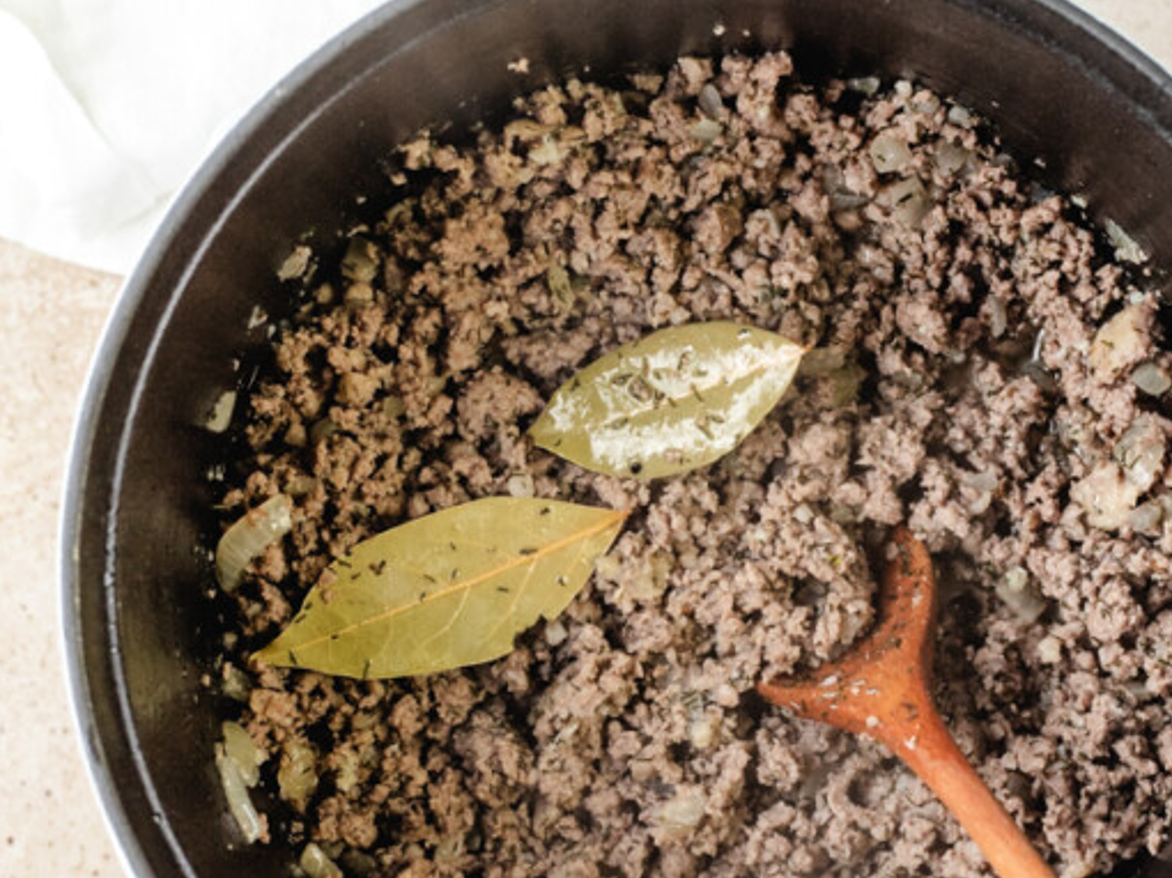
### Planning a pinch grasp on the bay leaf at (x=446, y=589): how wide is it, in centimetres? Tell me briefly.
It's about 3.1 centimeters across.

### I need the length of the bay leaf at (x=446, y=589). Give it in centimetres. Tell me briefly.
My estimate is 7.9 centimeters.

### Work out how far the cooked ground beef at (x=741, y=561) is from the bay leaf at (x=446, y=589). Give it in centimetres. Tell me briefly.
That's roughly 6.0 centimeters.

